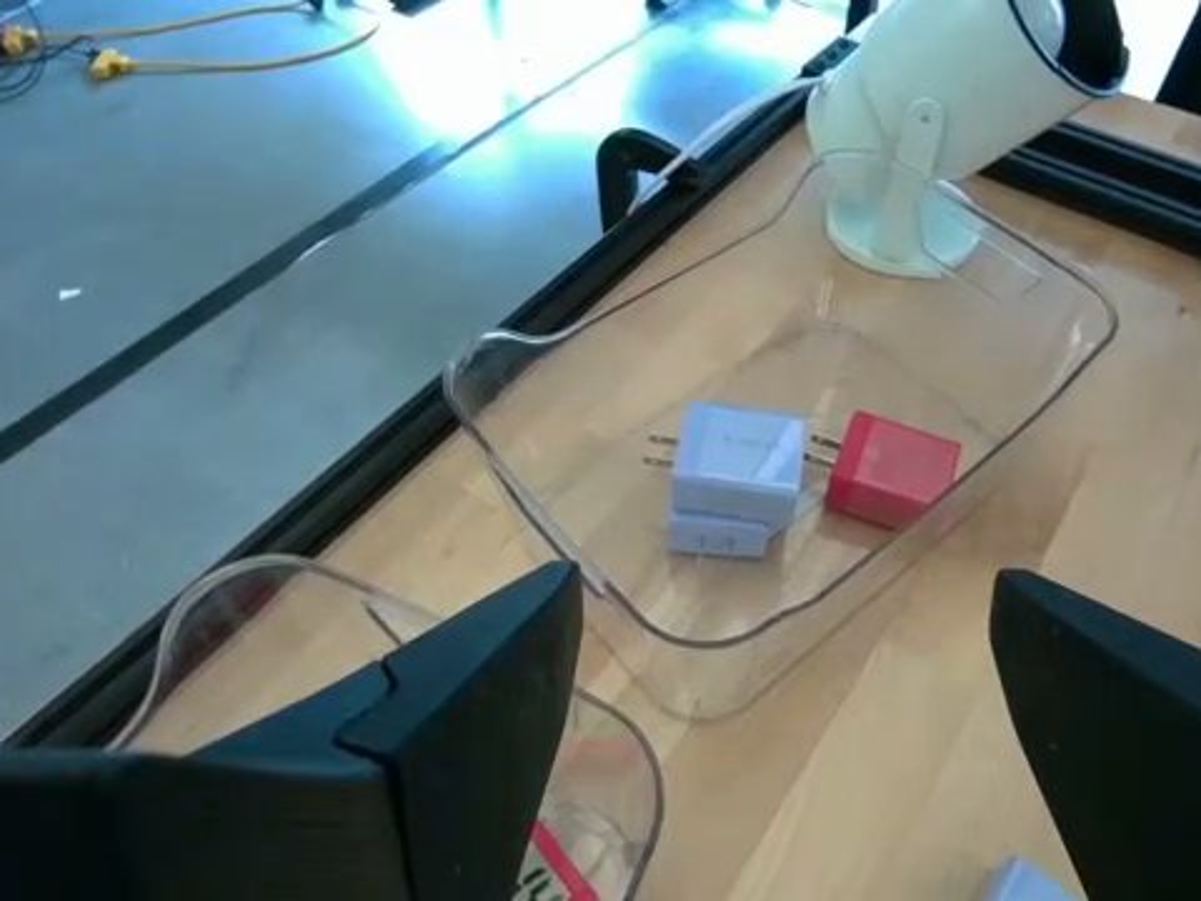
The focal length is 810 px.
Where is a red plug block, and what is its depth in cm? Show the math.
Pixel: (894, 469)
Opposite edges: (839, 457), (943, 492)
Size in pixels = sqrt((943 - 839)^2 + (492 - 457)^2) = 110 px
Actual size: about 5.2 cm
Distance = focal length * actual size / size in pixels = 810 * 5.2 / 110 = 38.3 cm
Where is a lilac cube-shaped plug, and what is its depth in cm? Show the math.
Pixel: (739, 476)
Opposite edges: (678, 455), (801, 476)
Size in pixels = sqrt((801 - 678)^2 + (476 - 455)^2) = 125 px
Actual size: about 5.5 cm
Distance = focal length * actual size / size in pixels = 810 * 5.5 / 125 = 35.6 cm
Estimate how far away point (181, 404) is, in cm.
155.5
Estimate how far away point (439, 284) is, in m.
1.769
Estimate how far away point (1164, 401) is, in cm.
45.7
